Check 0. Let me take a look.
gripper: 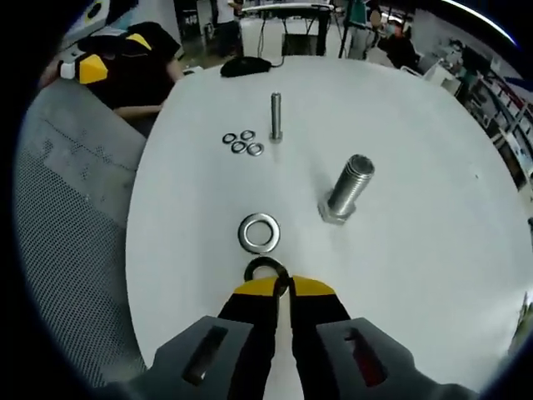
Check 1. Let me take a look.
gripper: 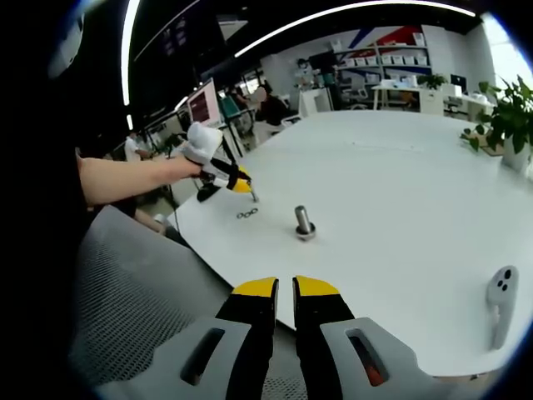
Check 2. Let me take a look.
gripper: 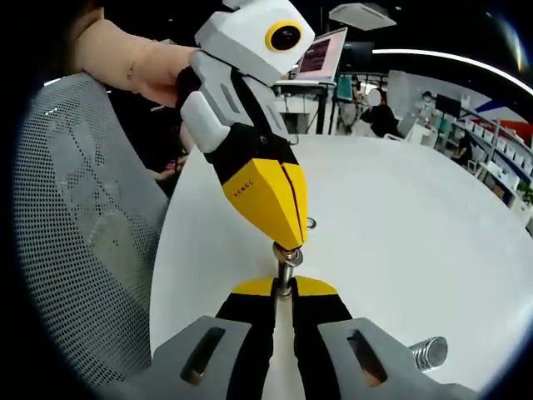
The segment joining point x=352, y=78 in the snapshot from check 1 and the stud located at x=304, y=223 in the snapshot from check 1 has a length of 552 cm.
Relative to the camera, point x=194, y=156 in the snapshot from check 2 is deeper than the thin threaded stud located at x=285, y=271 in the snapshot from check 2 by 26 cm.
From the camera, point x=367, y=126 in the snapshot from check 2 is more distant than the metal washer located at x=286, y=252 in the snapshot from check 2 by 190 cm.
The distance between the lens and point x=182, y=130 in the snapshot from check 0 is 23 cm.
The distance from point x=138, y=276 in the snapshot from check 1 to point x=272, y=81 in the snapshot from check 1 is 591 cm.
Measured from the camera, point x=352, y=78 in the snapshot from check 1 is 391 cm away.
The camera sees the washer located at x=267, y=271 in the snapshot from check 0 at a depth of 13 cm.
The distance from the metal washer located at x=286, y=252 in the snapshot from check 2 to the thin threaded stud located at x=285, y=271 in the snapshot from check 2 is 2 cm.
